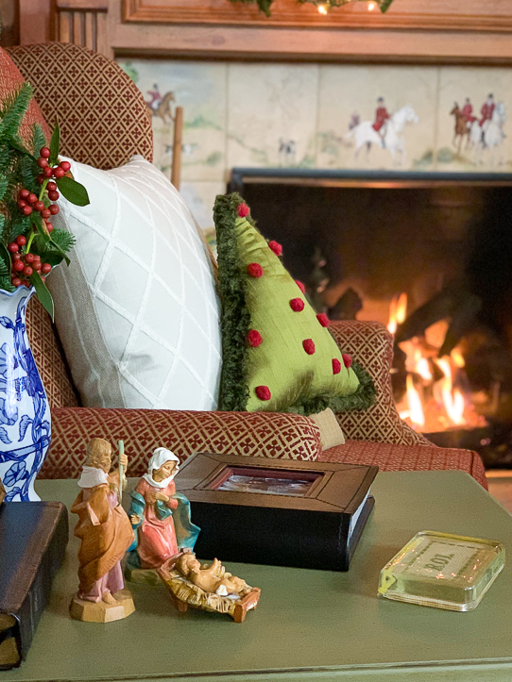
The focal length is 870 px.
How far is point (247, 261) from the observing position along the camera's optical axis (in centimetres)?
147

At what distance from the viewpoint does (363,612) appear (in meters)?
0.70

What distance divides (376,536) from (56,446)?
43 centimetres

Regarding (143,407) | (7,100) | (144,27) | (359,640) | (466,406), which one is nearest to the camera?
(359,640)

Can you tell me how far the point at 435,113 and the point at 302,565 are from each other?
2.03 meters

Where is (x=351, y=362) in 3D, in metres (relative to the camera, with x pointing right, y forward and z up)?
(0.18, 1.62, -0.04)

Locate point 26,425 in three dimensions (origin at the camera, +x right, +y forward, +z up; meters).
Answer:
(-0.24, 0.90, -0.09)

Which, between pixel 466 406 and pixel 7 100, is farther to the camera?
pixel 466 406

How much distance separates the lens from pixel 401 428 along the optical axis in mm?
1728

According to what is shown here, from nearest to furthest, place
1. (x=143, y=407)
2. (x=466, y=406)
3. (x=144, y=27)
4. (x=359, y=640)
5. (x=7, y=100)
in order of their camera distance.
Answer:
(x=359, y=640) < (x=7, y=100) < (x=143, y=407) < (x=144, y=27) < (x=466, y=406)

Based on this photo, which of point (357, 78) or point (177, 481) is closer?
point (177, 481)

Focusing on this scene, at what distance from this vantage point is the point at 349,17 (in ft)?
7.70

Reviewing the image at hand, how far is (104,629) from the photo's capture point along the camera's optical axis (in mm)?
669

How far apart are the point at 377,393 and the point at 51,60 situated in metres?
0.90

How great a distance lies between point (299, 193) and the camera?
2566 mm

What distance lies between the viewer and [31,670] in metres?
0.60

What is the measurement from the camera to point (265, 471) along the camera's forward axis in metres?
0.92

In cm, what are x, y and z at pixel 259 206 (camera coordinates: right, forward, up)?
(1, 256, 40)

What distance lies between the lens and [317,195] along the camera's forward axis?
8.45ft

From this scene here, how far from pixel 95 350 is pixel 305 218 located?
143cm

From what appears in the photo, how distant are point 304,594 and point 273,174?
6.34 feet

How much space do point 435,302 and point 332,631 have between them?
6.92ft

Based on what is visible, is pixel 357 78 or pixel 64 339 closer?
pixel 64 339
